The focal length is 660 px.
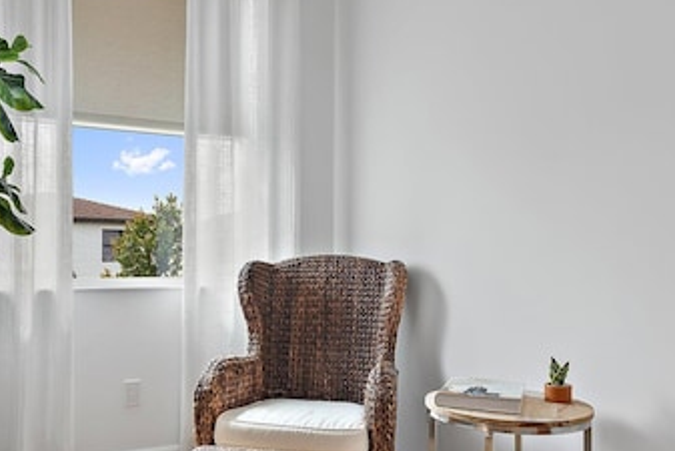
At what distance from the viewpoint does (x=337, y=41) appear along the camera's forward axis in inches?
136

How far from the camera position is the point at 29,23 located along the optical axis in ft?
8.86

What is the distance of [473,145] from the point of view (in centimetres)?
255

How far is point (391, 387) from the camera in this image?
2.22 m

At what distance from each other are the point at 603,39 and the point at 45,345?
2.34 metres

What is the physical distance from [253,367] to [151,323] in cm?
64

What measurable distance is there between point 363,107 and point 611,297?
5.36 feet

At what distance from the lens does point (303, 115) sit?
3347 millimetres

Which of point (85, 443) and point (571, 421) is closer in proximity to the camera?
point (571, 421)

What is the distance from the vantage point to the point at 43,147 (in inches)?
105

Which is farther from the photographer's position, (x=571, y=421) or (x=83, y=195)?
(x=83, y=195)

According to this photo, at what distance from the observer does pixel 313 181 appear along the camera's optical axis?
3.36 metres

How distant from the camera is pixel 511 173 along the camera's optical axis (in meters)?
2.36

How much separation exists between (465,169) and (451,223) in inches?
8.6

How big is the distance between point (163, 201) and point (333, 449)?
4.99 feet

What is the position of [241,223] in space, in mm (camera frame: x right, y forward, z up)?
(-452, 3060, 4)

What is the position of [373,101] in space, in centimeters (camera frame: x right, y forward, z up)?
(17, 317, 58)

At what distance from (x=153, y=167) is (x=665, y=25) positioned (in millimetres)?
2148

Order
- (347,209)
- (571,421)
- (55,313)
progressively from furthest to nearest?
(347,209), (55,313), (571,421)

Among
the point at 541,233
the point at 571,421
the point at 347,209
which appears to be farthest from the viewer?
the point at 347,209

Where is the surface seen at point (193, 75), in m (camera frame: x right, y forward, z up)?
(-0.65, 2.99, 0.67)

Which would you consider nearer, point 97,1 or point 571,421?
point 571,421

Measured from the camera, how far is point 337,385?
8.79 ft
